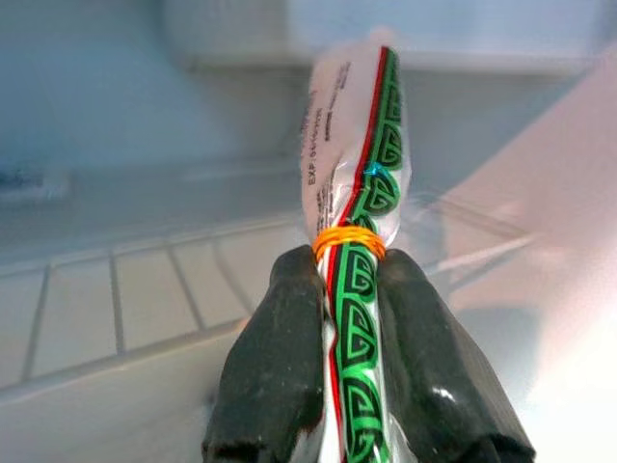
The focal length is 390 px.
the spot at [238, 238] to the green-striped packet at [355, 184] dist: 0.168 m.
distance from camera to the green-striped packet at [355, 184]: 0.095 m.
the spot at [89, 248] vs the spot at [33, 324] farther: The spot at [89, 248].
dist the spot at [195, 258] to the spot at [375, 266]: 0.171 m.
